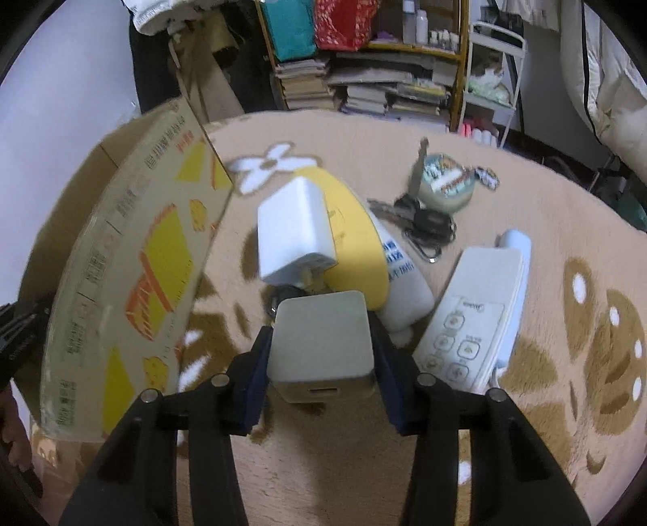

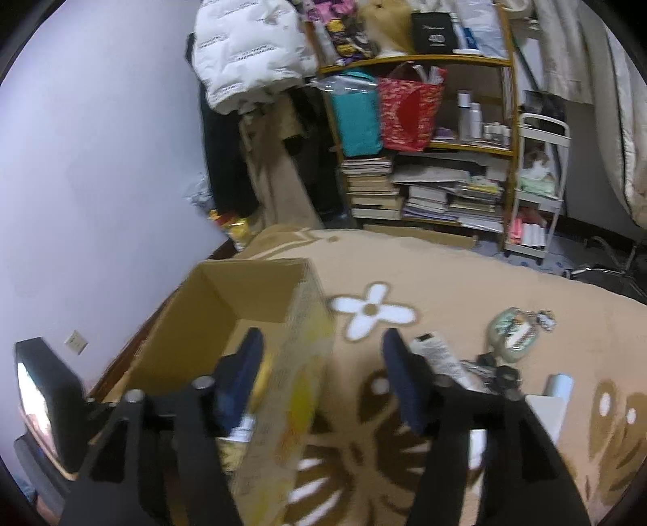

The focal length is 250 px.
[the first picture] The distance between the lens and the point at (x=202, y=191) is 0.18 m.
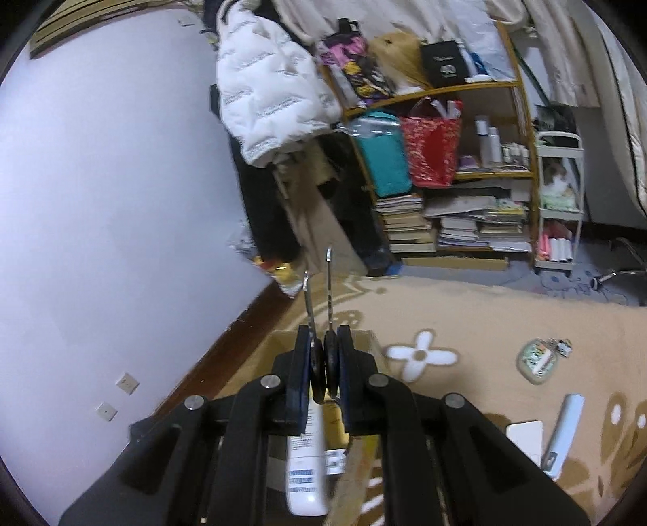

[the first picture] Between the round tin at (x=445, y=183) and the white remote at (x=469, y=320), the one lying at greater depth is the round tin.
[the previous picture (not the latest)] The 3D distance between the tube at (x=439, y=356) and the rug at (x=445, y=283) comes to 0.12 m.
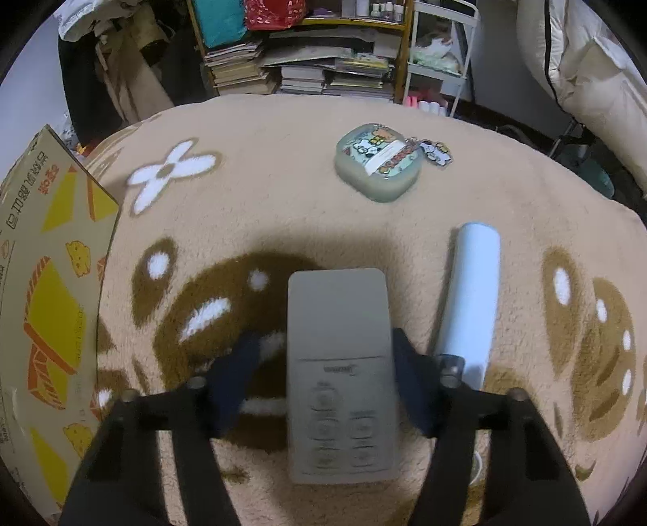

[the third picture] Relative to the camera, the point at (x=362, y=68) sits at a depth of 0.67 m.
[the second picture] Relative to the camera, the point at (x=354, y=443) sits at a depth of 0.19 m.
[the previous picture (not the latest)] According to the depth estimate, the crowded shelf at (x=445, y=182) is 0.75 m from the camera.
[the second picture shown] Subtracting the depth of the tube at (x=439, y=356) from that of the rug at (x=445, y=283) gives 0.08 m.
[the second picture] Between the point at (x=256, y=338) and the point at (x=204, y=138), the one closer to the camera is the point at (x=256, y=338).
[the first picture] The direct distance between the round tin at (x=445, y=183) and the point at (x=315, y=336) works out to 0.17 m.
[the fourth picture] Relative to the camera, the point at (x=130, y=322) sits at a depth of 0.12 m.
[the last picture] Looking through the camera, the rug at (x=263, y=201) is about 0.16 m away.
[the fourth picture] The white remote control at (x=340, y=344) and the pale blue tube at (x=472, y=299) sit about 0.07 m from each other.
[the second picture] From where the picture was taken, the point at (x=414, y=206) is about 0.94 m away.
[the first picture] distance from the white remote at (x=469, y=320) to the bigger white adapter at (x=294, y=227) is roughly 0.12 m
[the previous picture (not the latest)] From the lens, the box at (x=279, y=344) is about 0.33 m away.
